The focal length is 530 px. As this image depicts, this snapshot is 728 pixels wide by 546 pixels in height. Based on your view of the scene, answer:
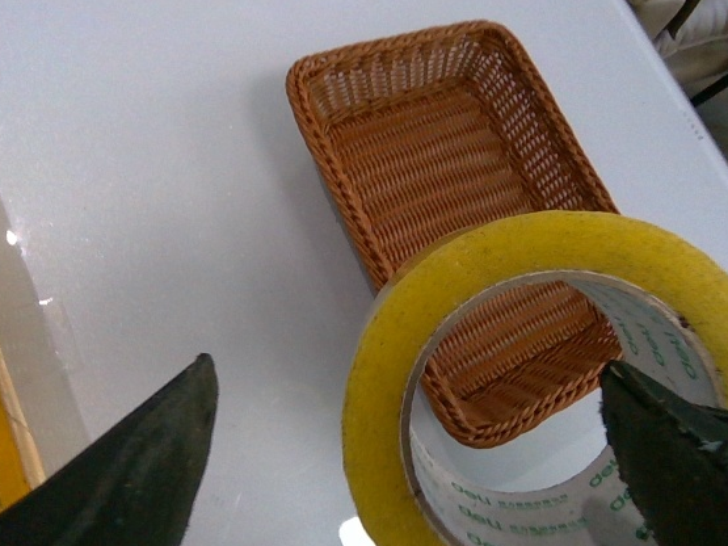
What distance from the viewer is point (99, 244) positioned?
15.87 inches

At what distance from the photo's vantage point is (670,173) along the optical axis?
1.935ft

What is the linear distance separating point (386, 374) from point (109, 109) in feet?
1.402

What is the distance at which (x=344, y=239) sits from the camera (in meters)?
0.457

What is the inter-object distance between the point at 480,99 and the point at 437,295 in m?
0.454

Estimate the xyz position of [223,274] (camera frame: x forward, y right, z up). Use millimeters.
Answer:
(422, -114, -1)

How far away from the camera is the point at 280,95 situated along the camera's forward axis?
1.613 ft

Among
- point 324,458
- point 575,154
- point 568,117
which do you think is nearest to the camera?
point 324,458

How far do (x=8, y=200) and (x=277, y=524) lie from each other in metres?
0.317

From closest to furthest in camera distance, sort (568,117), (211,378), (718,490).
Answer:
1. (718,490)
2. (211,378)
3. (568,117)

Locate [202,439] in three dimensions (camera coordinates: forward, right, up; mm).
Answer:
(94, -29, -30)

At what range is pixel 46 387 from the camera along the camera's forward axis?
0.359 metres

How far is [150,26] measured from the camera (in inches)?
19.00

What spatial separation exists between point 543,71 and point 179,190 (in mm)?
424

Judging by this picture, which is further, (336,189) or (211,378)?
(336,189)

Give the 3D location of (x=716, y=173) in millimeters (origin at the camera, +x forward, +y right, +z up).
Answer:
(610, 413, 116)

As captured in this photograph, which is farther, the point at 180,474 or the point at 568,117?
the point at 568,117

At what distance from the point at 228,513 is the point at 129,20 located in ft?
1.439

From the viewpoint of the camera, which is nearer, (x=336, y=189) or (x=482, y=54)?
(x=336, y=189)

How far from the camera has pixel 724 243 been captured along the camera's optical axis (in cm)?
57.5

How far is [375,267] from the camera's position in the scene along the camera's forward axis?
0.396m

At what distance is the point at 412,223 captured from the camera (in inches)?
18.30
